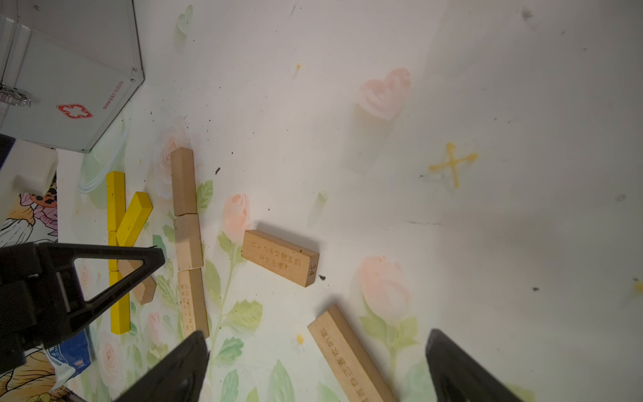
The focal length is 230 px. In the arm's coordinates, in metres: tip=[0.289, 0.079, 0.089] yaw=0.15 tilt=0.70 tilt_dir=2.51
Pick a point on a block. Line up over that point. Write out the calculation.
Block: pixel (362, 383)
Going straight down, the gripper lands at: (374, 285)
Offset right in the picture ≈ -0.004 m
Offset up in the picture ≈ -0.060 m
Picture right, in the arm's axes = (cos(yaw), sin(yaw)) = (cos(0.15), sin(0.15)) = (0.989, 0.149)
Picture up, in the arm's axes = (-sin(yaw), cos(yaw)) = (-0.149, 0.989)
Move = offset right × picture right + offset up × picture up = -0.004 × (0.989, 0.149) + (-0.060) × (-0.149, 0.989) = (0.005, -0.060) m
Goal = tip + move = (0.289, 0.079) + (0.005, -0.060) = (0.294, 0.019) m
Distance to move = √(0.005² + (-0.060)²) = 0.060 m
Already lined up (within 0.02 m)? 0.060 ≥ 0.02, so no
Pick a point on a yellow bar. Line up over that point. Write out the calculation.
Yellow bar: pixel (139, 210)
Going straight down, the gripper lands at: (374, 285)
Offset right in the picture ≈ -0.331 m
Offset up in the picture ≈ 0.050 m
Picture right, in the arm's axes = (cos(yaw), sin(yaw)) = (cos(0.15), sin(0.15)) = (0.989, 0.149)
Picture up, in the arm's axes = (-sin(yaw), cos(yaw)) = (-0.149, 0.989)
Move = offset right × picture right + offset up × picture up = -0.331 × (0.989, 0.149) + 0.050 × (-0.149, 0.989) = (-0.335, 0.000) m
Goal = tip + move = (0.289, 0.079) + (-0.335, 0.000) = (-0.046, 0.079) m
Distance to move = √((-0.335)² + 0.000²) = 0.335 m
Already lined up (within 0.02 m)? 0.335 ≥ 0.02, so no
